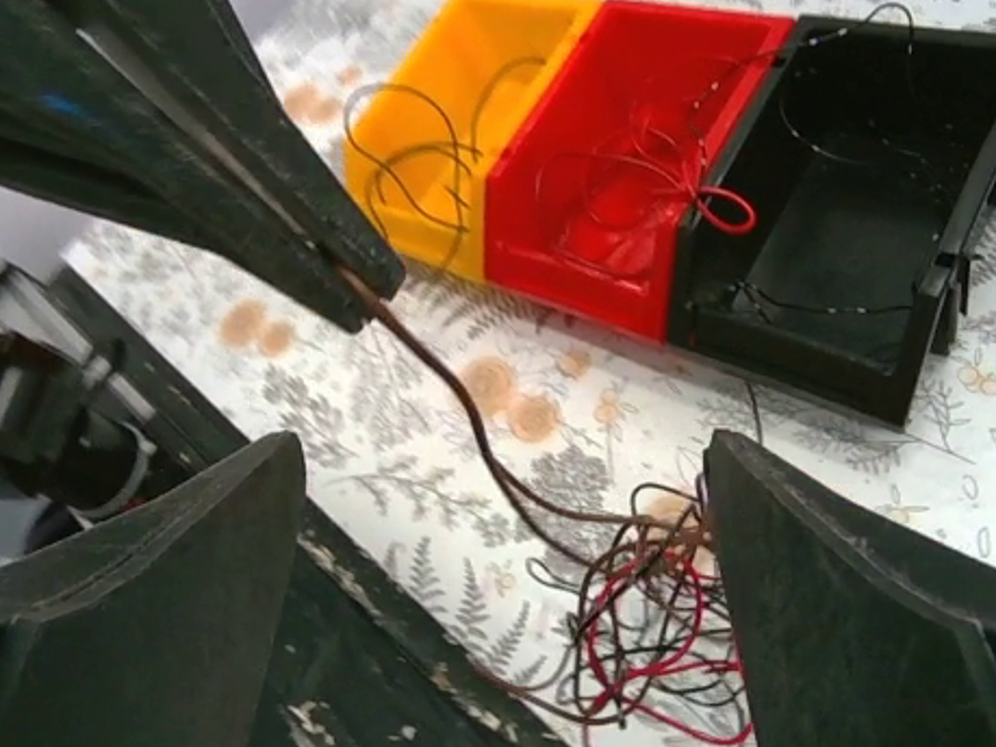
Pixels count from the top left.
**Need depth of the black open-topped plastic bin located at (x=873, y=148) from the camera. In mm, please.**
466 mm

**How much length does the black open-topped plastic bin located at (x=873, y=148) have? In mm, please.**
182 mm

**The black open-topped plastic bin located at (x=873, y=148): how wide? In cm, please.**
12.2 cm

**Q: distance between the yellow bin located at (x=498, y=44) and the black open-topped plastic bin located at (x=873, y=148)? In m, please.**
0.258 m

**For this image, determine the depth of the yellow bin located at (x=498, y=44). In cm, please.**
58.3 cm

